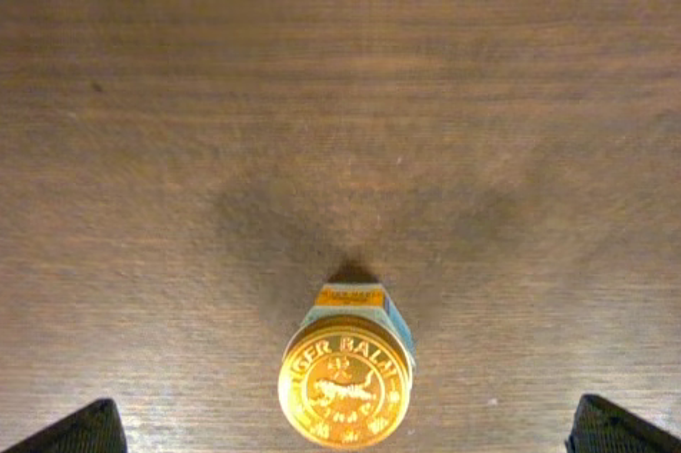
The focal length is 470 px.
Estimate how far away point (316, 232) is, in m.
0.185
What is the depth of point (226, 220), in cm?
18.8
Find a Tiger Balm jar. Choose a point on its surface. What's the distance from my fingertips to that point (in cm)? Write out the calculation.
Where the fingertips would meet: pixel (346, 422), depth ≈ 9.5 cm
Tiger Balm jar: pixel (345, 379), depth ≈ 13.8 cm
Forward = object depth − fingertip depth = 13.8 − 9.5 = 4.3 cm
Right of the fingertips ≈ -0.1 cm
Down from the fingertips ≈ 0.2 cm
Distance = √(forward² + right² + down²) = √(4.3² + (-0.1)² + 0.2²) = 4.3 cm
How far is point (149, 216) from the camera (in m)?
0.190
